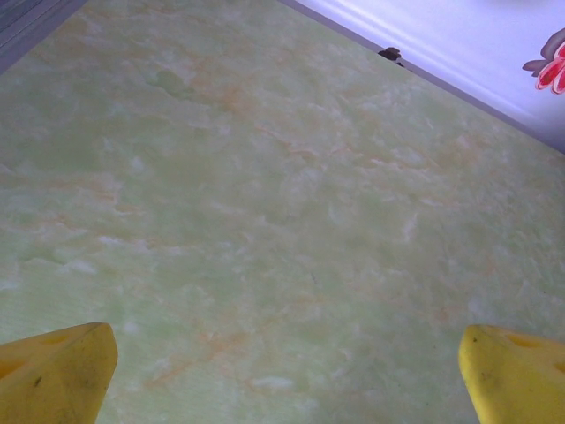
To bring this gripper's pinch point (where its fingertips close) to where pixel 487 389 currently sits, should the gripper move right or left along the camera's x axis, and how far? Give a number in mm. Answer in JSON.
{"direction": "right", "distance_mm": 49}

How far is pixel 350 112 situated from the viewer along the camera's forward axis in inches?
15.95

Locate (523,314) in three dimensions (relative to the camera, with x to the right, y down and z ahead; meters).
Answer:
(0.250, 0.107, 0.356)

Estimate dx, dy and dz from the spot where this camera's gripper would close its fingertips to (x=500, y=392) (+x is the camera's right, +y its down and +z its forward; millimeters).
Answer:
(49, 12, -17)

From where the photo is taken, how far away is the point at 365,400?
26.6 centimetres

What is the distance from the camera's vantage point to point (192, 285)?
262 mm

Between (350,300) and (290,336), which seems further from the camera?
(350,300)

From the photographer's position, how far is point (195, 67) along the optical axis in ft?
1.179

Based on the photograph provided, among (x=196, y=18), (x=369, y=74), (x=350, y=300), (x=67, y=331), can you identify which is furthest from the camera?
(x=369, y=74)

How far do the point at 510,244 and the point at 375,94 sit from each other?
238mm

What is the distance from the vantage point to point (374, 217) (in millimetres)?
349

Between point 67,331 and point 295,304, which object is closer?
point 67,331

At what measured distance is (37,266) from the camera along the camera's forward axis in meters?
0.235

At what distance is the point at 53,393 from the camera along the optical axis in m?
0.073

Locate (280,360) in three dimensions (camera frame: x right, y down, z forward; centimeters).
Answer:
(-0.2, 11.2, 25.9)

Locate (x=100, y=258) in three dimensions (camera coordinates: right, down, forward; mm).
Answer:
(-132, 34, 250)

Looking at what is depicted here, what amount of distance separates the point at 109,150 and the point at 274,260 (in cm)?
16.6

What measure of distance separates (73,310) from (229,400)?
0.399 ft

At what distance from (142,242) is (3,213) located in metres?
0.095

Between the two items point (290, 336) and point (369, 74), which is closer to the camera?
point (290, 336)

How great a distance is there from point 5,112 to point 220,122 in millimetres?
173

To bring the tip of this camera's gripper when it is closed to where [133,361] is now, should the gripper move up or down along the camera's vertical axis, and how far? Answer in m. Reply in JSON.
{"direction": "down", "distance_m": 0.070}

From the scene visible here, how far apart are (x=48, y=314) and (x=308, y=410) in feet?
0.623

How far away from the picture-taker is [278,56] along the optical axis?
409 millimetres

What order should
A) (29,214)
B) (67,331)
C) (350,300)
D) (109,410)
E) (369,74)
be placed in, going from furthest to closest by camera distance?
1. (369,74)
2. (350,300)
3. (29,214)
4. (109,410)
5. (67,331)

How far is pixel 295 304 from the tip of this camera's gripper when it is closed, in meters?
0.193

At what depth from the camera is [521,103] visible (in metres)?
0.498
